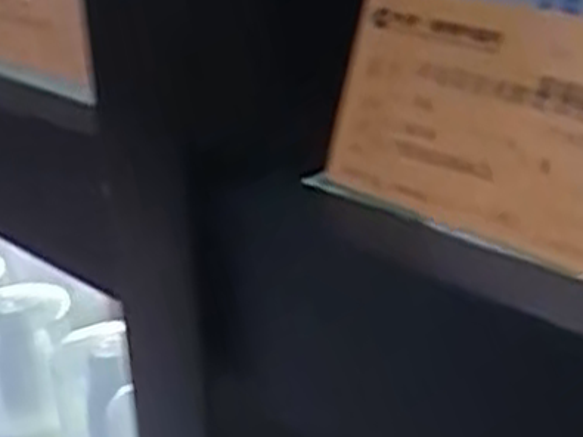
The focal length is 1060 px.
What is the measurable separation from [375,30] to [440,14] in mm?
14

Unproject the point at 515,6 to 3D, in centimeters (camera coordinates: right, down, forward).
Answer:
(3.8, -3.6, 17.7)

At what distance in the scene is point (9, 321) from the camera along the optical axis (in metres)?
0.426

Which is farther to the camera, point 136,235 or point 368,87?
point 136,235

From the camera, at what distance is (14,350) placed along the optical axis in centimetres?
42.6

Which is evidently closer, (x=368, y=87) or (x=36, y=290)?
(x=368, y=87)

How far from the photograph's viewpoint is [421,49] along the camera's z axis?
189 mm

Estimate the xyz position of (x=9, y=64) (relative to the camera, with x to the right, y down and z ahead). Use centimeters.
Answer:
(-7.3, -4.0, 28.1)

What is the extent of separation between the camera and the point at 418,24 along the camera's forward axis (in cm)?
19.0

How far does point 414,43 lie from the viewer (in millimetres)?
190

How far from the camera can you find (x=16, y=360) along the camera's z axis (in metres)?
0.426

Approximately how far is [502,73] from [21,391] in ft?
1.002

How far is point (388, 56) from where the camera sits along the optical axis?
0.194m

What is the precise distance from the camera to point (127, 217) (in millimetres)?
239

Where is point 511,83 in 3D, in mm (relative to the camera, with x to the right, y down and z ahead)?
(37, -23, 175)

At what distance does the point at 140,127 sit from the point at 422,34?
0.188 ft

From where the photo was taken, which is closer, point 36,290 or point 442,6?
point 442,6

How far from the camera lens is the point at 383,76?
195 millimetres

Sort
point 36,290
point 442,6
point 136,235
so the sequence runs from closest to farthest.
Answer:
point 442,6 → point 136,235 → point 36,290

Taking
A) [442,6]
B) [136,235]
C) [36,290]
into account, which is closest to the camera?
[442,6]

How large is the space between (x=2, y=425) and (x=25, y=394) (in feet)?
0.089
